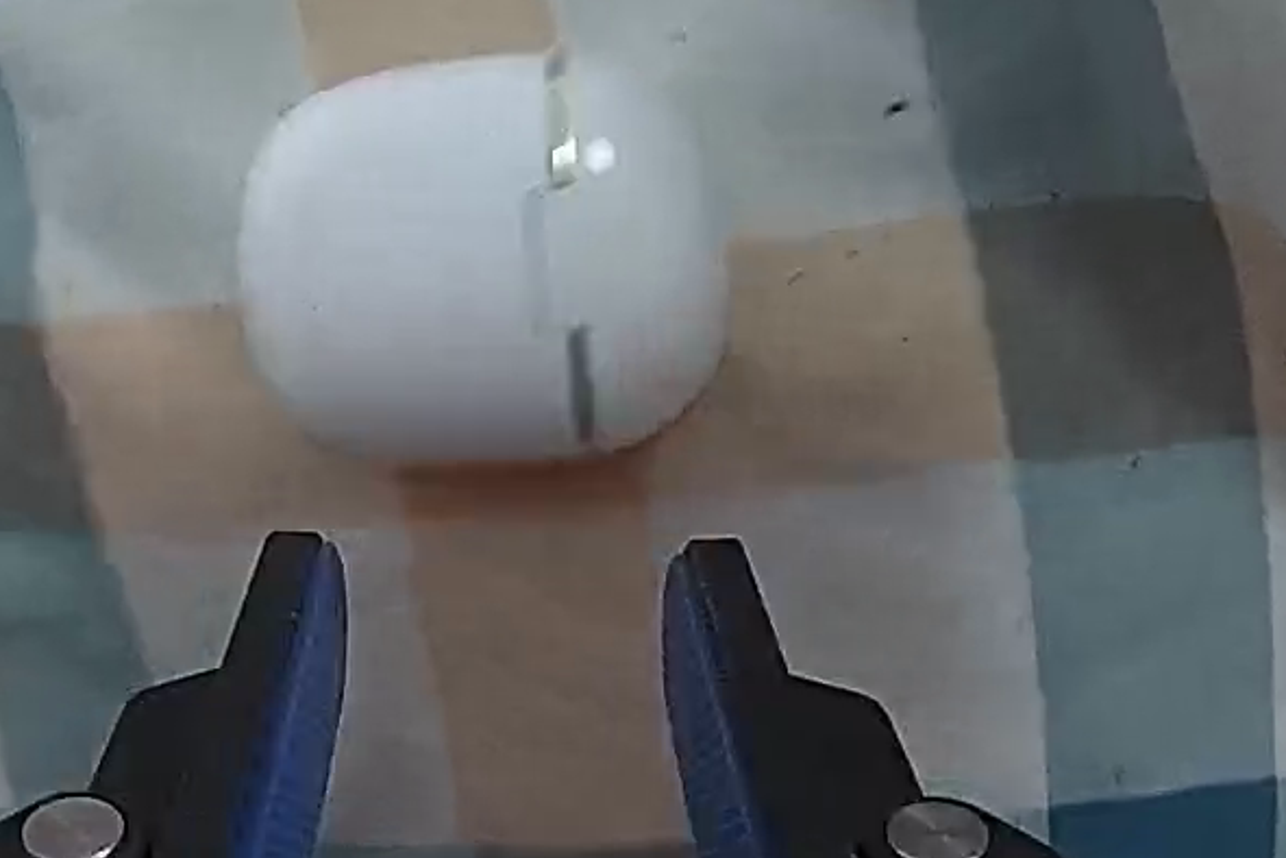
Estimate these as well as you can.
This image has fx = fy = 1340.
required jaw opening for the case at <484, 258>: 2 inches.
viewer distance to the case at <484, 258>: 5 inches.
